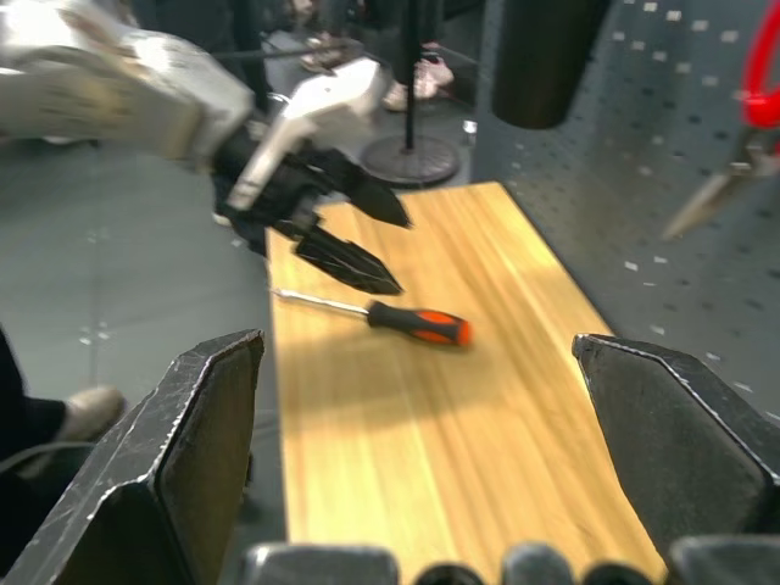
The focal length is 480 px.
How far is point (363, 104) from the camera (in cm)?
27.5
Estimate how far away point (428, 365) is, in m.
0.380
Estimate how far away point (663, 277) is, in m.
0.356
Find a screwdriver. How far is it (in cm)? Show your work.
Location: (429, 326)
Endpoints: (277, 295), (471, 334)
Apparent size = sqrt((471 - 277)**2 + (334 - 295)**2) = 198 px
Physical size ~ 17.6 cm
Depth = focal length * physical size / apparent size = 480 * 17.6 / 198 = 42.7 cm
